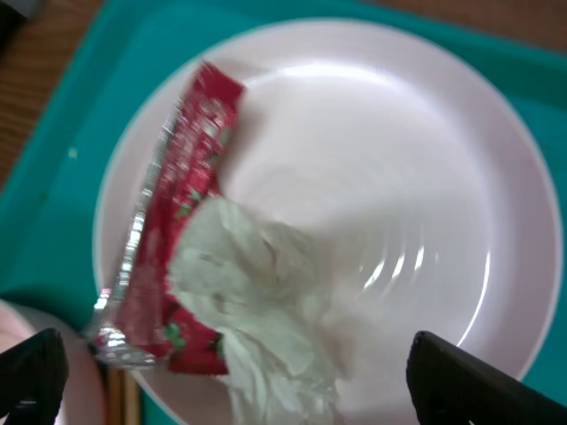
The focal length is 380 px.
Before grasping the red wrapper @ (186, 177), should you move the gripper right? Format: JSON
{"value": false}
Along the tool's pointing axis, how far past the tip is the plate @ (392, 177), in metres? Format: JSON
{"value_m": 0.089}
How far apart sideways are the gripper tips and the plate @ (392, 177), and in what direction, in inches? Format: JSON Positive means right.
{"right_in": 2.7}
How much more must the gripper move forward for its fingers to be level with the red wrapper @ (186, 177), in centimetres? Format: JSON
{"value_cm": 8.6}
